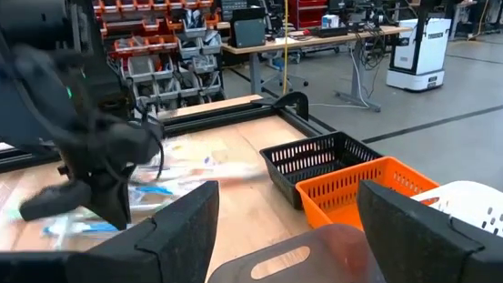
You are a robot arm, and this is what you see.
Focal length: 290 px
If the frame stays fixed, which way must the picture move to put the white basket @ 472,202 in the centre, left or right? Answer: Left
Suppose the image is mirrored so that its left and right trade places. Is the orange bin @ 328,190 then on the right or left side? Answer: Left
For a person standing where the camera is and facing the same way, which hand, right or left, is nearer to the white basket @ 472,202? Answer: Right
